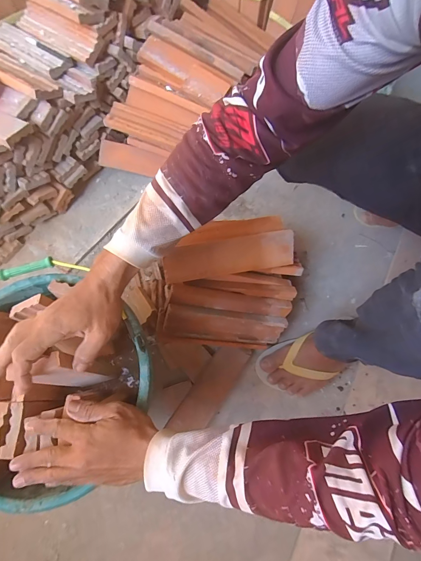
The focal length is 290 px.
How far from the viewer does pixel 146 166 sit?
0.733 m

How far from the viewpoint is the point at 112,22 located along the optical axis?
62.1cm

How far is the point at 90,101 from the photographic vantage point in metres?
0.646

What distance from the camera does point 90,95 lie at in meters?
0.626

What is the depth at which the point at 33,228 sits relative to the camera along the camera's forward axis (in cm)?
70.5

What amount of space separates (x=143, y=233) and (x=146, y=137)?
0.441 metres

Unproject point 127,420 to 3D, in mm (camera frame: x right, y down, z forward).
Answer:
(-99, 166, 338)

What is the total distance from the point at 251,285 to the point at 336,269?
0.893 ft

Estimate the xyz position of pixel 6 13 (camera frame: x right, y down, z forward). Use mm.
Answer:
(-472, -617, 668)

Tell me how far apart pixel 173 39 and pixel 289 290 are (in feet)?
1.904

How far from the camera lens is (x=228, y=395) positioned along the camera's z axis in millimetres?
584

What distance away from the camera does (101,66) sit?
639 millimetres

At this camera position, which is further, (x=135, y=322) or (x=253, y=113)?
(x=135, y=322)

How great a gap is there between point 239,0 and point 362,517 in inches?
42.00

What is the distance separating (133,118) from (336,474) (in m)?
0.744

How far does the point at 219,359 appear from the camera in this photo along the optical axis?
569 mm

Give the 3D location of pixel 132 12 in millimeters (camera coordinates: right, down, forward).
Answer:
(-173, -595, 640)

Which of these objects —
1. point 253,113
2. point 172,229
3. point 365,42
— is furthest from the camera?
point 172,229

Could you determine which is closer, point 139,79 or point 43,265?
point 43,265

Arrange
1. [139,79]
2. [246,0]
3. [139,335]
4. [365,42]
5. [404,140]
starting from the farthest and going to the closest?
1. [246,0]
2. [139,79]
3. [404,140]
4. [139,335]
5. [365,42]

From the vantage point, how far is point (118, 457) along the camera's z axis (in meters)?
0.325

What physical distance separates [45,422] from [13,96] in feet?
2.027

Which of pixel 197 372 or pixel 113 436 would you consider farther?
pixel 197 372
